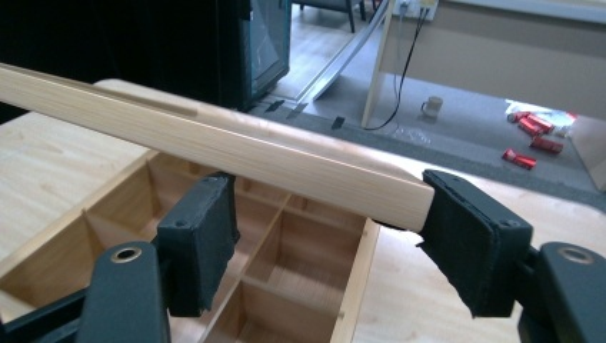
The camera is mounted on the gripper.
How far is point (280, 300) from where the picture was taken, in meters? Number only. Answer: 0.22
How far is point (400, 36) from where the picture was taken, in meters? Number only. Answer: 1.41
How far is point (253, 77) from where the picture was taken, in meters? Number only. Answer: 1.75
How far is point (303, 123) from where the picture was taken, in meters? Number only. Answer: 1.74
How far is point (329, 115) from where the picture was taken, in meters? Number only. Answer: 1.83
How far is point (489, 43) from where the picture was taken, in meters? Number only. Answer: 1.32
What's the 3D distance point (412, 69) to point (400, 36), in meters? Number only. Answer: 0.17
